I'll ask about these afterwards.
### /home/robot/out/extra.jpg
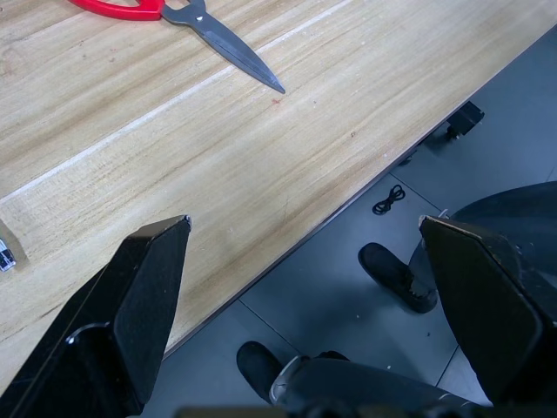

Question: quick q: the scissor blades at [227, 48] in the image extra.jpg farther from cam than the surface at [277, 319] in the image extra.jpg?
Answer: no

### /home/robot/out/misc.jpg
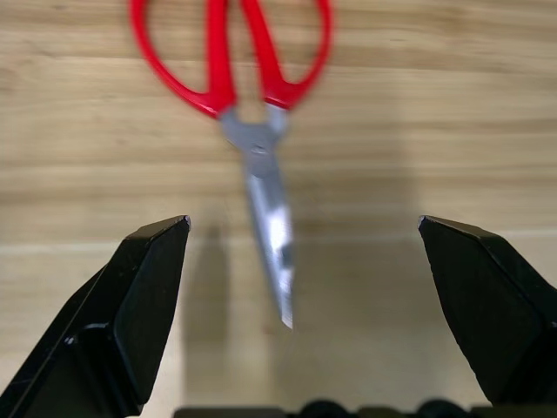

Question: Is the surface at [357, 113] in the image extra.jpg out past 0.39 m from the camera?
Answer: no

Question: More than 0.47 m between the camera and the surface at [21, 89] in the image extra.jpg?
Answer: no

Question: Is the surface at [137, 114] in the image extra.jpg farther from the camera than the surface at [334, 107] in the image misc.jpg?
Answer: yes

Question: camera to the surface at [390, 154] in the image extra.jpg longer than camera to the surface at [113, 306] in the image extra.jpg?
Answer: yes

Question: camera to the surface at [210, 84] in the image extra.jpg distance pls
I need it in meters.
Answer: 0.215 m

